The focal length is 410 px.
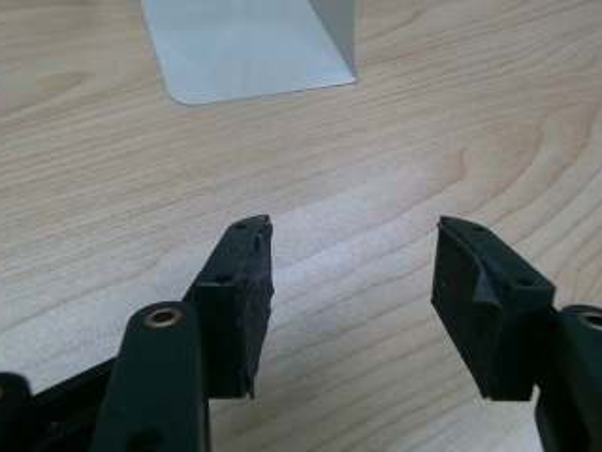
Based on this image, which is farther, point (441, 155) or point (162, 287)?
point (441, 155)

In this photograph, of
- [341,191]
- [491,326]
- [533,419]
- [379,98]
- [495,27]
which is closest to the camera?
[491,326]

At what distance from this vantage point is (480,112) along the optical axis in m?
0.19

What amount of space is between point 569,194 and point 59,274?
198 millimetres

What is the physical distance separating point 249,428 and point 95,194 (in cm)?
9.1

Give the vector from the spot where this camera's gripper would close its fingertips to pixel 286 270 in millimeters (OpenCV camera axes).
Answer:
(-19, 8, 24)

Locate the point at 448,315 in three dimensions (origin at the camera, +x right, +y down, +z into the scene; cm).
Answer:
(3.5, 2.1, 9.5)

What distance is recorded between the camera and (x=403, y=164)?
0.550 ft

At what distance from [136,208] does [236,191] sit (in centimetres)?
3.4

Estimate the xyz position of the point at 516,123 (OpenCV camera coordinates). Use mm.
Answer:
(104, -50, 193)

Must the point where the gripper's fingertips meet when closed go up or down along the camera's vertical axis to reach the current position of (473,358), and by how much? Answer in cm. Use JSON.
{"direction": "down", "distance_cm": 2.0}

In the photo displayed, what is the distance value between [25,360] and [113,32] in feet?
0.47

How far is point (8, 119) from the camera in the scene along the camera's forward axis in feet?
0.50

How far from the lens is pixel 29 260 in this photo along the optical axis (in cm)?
12.6

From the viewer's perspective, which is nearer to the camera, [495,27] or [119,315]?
[119,315]

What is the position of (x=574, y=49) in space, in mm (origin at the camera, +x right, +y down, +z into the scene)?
(167, -107, 241)

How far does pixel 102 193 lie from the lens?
142 mm

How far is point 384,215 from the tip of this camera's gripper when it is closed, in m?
0.05

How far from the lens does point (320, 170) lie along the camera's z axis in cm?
16.0

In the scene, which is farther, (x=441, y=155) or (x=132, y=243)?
(x=441, y=155)

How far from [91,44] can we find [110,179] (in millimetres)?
76

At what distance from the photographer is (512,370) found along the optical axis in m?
0.07

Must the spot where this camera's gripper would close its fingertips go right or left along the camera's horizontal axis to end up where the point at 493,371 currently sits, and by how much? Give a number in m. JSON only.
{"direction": "right", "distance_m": 0.022}

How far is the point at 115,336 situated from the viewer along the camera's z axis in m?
0.12

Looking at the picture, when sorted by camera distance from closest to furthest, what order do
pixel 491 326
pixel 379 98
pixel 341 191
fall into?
pixel 491 326, pixel 341 191, pixel 379 98

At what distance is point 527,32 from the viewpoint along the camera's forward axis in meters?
0.24

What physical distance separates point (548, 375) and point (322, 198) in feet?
0.32
